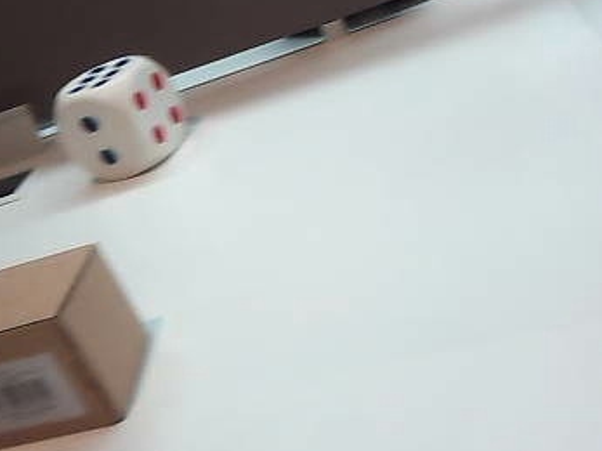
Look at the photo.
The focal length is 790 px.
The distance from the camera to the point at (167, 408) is 38.6 cm.
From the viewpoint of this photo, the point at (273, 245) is 48.0 cm away.
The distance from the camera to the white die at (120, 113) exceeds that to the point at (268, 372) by 23.6 cm.
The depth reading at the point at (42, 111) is 80.9 cm.
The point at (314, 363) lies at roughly 37.5 cm from the camera.
